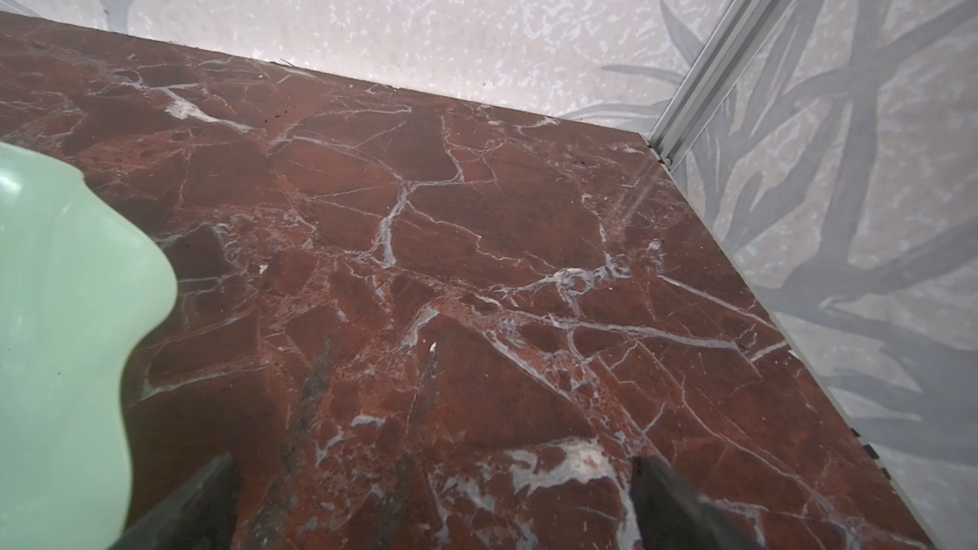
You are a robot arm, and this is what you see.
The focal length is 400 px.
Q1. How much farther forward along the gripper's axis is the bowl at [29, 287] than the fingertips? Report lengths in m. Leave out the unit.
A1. 0.065

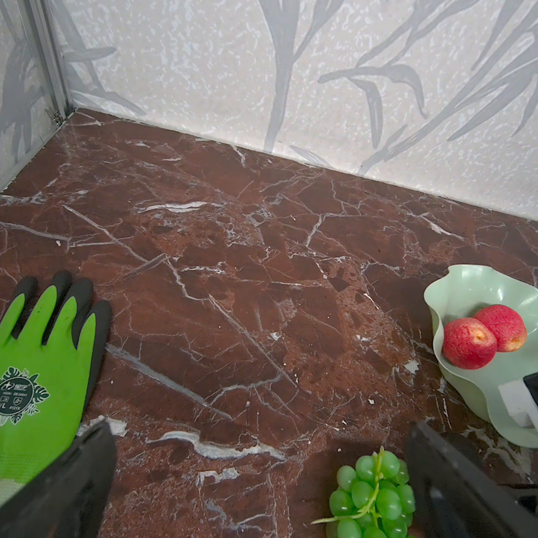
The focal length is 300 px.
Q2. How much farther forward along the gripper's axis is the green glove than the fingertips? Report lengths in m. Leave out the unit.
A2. 0.102

